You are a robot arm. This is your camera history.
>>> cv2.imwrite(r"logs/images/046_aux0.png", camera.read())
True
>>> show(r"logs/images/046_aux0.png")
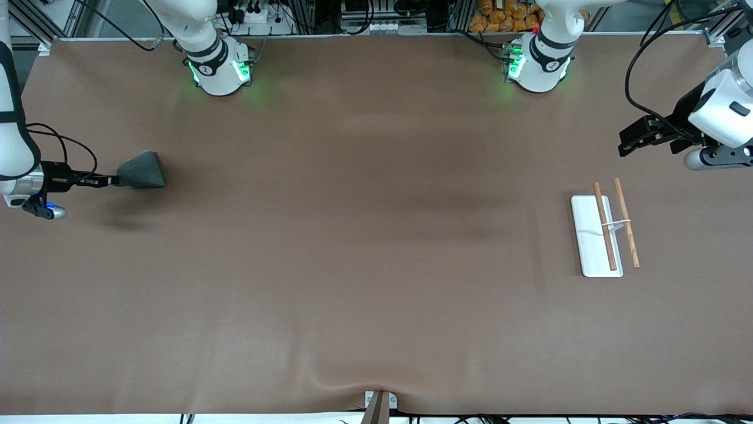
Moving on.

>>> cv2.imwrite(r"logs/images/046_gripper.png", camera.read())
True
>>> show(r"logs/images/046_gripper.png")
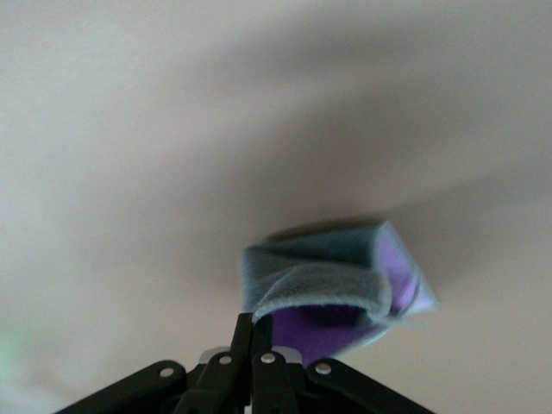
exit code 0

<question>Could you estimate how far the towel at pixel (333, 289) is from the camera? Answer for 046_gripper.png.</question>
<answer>Roughly 18 centimetres from the viewpoint.</answer>
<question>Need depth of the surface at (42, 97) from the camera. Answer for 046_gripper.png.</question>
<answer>Depth: 27 centimetres.</answer>
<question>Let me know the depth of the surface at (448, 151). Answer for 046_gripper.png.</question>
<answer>22 centimetres.</answer>
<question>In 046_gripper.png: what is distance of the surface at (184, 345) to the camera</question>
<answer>The camera is 43 centimetres from the surface at (184, 345).</answer>
